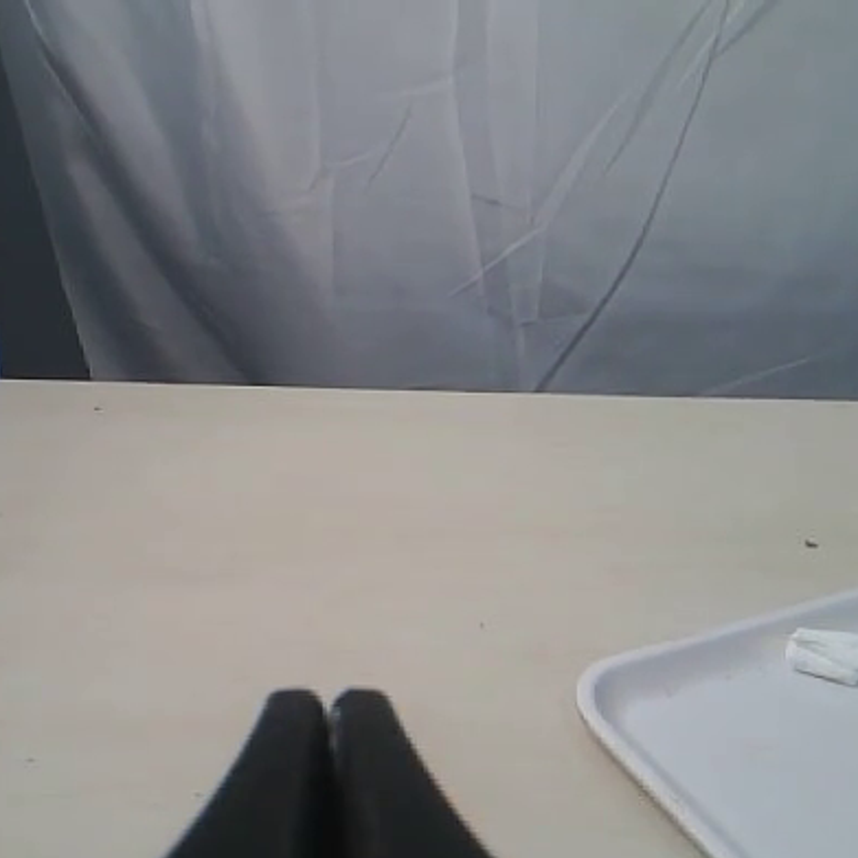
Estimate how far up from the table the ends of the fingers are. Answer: roughly 0.189 meters
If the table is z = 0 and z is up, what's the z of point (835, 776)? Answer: roughly 0.000 meters
